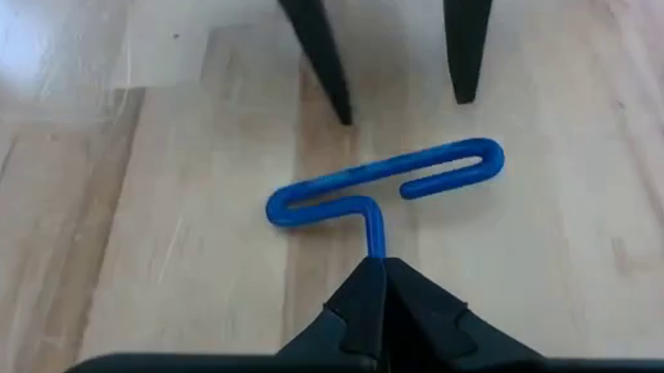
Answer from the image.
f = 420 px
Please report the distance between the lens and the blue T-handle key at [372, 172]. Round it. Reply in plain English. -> The camera sees the blue T-handle key at [372, 172] at a depth of 14 centimetres.
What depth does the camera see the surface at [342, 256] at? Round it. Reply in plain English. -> The distance between the lens and the surface at [342, 256] is 14 centimetres.
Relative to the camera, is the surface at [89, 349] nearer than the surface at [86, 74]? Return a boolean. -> true
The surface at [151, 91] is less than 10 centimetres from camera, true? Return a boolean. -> false
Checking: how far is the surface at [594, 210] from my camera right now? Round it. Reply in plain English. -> From the lens, the surface at [594, 210] is about 13 centimetres away.
